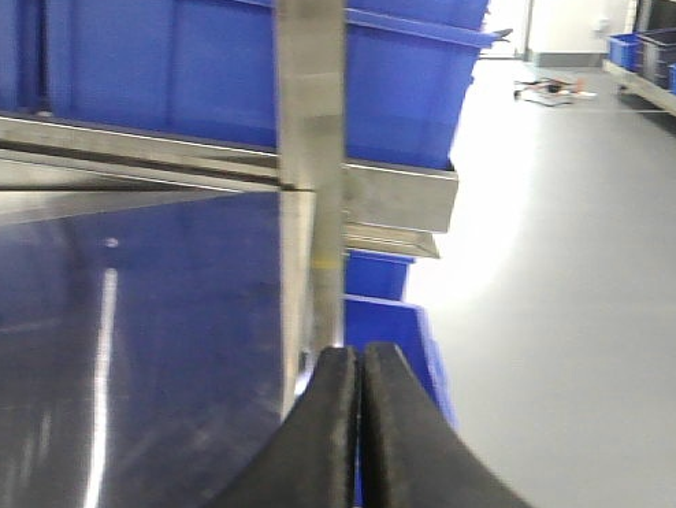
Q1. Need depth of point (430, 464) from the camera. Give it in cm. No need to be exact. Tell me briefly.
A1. Seen from the camera, point (430, 464) lies at a depth of 8 centimeters.

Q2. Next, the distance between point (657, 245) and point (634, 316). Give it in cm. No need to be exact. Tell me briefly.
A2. Taking depth into account, point (657, 245) and point (634, 316) are 55 centimeters apart.

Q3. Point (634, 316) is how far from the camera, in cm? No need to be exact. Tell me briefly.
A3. The distance between the lens and point (634, 316) is 202 centimeters.

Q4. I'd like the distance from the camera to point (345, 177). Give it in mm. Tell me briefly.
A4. Point (345, 177) has a depth from the camera of 739 millimeters.

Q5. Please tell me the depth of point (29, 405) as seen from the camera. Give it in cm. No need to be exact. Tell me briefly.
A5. Measured from the camera, point (29, 405) is 37 centimeters away.

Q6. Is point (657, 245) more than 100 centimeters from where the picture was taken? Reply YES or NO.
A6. YES

